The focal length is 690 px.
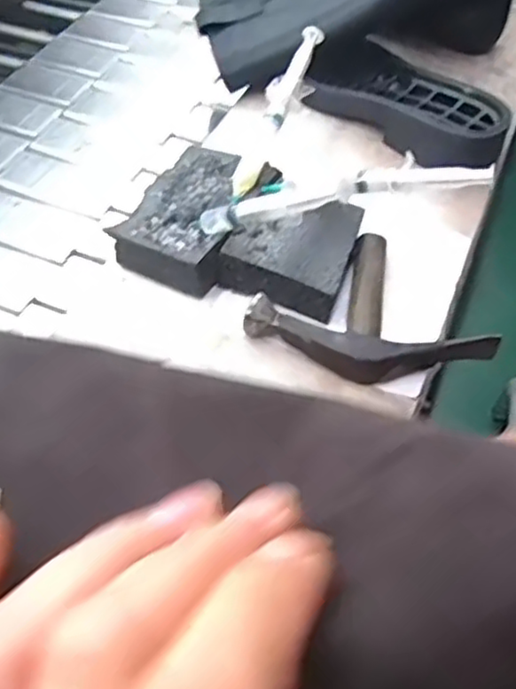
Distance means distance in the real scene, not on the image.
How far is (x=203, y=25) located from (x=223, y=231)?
12.46 inches

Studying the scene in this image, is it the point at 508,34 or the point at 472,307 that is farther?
the point at 472,307

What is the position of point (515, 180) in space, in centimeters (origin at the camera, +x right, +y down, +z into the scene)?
(63.2, -40.1, 172.1)

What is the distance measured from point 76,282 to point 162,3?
1.691ft

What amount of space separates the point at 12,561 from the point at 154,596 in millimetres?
42

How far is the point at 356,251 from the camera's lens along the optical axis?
0.521 m

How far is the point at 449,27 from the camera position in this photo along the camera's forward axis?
728mm

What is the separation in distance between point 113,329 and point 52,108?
0.370 meters

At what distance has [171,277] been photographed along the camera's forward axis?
50.0 centimetres

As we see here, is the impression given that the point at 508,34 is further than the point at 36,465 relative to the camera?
Yes

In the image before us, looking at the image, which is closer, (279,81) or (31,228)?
(279,81)

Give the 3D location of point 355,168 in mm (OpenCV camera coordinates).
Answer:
(88, -160, 636)

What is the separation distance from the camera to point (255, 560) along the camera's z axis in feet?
0.406

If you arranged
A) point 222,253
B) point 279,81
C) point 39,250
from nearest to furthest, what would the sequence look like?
point 222,253 < point 279,81 < point 39,250

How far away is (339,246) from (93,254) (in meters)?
0.229

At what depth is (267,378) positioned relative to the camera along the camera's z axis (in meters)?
0.466

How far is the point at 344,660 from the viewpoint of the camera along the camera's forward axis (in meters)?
0.118

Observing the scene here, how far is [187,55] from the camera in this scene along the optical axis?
812 millimetres

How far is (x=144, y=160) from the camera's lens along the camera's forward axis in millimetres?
696

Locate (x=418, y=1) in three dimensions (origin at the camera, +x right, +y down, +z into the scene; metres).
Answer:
(0.163, -0.348, 0.719)

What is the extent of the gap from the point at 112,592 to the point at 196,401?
0.114 m

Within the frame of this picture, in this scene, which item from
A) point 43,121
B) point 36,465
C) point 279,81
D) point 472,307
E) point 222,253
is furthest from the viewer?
point 472,307

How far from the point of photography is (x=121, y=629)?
111 millimetres
